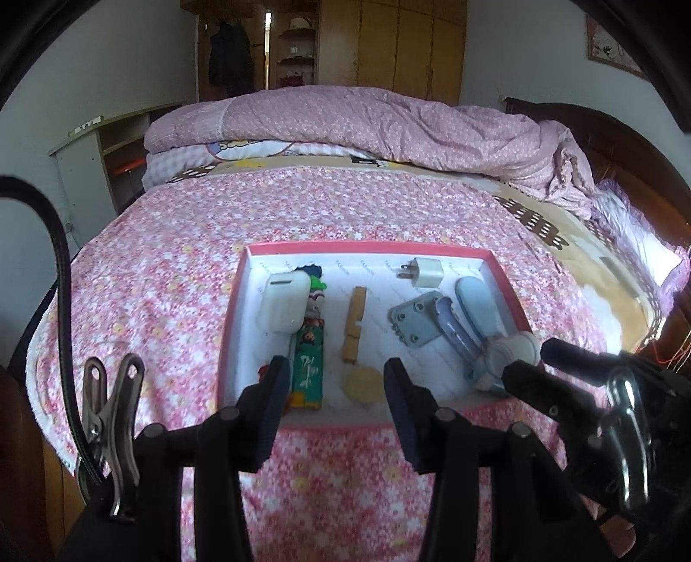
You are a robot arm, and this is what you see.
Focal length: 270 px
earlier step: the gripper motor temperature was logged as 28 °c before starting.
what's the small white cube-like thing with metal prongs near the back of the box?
it's a plug-in charger adapter.
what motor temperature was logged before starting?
28 °c
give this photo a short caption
robot gripper over a box of small items on a bed
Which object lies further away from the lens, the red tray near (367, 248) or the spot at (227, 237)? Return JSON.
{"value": "spot at (227, 237)"}
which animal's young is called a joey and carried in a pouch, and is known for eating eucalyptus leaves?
the koala
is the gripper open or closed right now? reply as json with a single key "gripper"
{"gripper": "open"}
